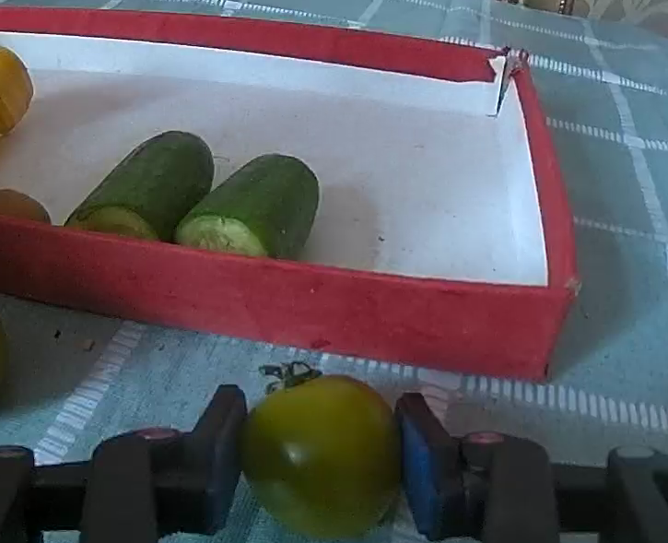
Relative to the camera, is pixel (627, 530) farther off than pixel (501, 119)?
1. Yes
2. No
2. No
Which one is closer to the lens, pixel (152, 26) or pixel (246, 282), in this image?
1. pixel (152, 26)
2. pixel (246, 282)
2. pixel (246, 282)
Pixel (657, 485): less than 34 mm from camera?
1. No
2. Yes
1. No
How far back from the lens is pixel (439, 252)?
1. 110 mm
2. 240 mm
2. 240 mm
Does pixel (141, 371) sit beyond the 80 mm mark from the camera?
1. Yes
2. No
1. Yes
